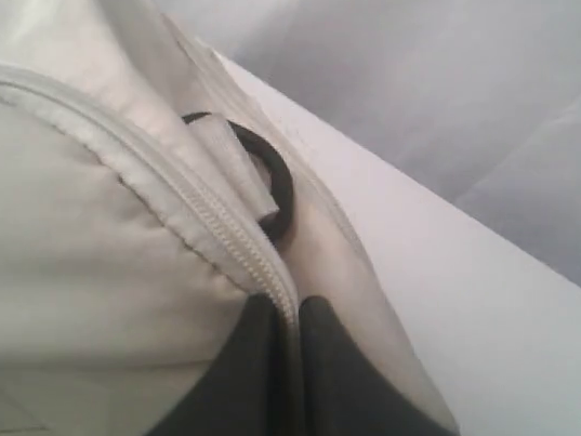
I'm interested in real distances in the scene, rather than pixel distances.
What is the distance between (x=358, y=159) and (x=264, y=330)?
0.40m

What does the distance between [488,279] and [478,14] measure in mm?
223

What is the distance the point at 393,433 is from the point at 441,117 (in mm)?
455

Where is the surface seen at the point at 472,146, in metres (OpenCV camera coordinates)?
(0.170, -0.067, 0.502)

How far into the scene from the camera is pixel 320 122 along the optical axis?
49.6 centimetres

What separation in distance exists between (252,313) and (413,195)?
0.41 meters

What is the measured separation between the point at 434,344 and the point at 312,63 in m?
0.27

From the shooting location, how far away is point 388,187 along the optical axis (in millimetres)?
487

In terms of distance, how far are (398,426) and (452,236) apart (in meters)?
0.44

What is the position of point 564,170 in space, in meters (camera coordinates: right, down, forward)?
(0.246, -0.043, 0.487)

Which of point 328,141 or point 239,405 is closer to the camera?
point 239,405

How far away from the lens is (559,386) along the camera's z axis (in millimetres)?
447

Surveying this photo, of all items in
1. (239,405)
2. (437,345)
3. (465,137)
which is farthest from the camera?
(465,137)

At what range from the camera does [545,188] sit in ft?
1.67

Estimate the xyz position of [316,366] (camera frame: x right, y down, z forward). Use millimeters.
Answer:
(4, 24, 89)

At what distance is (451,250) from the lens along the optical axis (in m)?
0.48

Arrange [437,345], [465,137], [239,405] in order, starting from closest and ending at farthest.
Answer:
1. [239,405]
2. [437,345]
3. [465,137]

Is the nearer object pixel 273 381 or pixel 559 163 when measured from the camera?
pixel 273 381

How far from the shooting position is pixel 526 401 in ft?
1.39

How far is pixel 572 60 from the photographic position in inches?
16.22

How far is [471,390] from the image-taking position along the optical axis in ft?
1.35

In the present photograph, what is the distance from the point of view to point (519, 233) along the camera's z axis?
1.837 feet
